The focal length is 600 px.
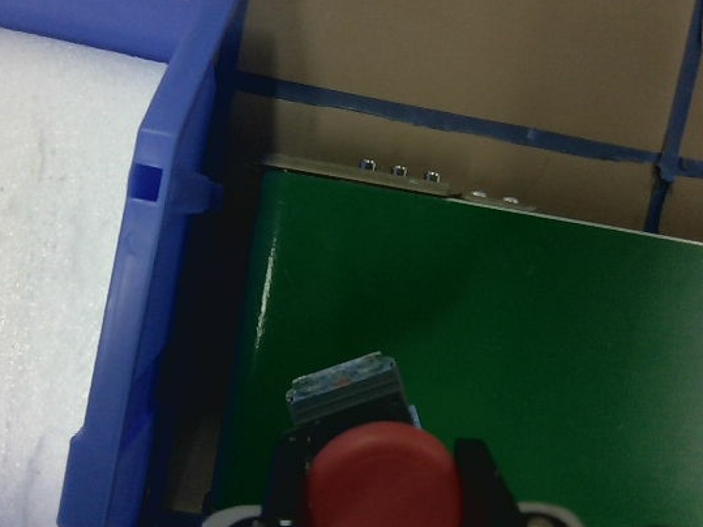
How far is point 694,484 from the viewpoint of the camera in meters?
0.278

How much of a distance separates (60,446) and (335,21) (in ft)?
0.833

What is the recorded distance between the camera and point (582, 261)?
0.264 m

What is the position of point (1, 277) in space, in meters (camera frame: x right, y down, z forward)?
(-0.165, 0.006, 0.280)

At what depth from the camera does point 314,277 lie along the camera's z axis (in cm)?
25.4

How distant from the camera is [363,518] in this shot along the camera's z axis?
0.482 ft

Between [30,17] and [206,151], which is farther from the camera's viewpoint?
[206,151]

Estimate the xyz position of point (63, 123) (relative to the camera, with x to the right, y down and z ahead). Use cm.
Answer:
(-13.5, -6.5, 27.8)

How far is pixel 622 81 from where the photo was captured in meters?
0.332

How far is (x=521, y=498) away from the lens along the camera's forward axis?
0.883 ft

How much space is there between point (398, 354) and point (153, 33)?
0.584ft

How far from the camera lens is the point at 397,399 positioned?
0.180 meters

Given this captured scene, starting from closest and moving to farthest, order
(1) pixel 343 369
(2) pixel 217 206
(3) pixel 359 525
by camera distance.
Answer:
(3) pixel 359 525 < (1) pixel 343 369 < (2) pixel 217 206

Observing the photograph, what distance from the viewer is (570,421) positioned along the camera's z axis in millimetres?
270

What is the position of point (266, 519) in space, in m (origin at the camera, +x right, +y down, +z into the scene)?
(-0.017, 0.050, 0.118)

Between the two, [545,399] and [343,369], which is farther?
[545,399]

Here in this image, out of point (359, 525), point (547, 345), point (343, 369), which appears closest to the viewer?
point (359, 525)

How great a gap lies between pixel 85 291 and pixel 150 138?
133 millimetres

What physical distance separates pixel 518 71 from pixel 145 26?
19.0cm

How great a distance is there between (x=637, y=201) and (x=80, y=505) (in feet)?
1.002

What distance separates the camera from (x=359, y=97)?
0.319 metres

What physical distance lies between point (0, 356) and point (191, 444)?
104mm

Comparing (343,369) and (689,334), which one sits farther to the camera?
(689,334)
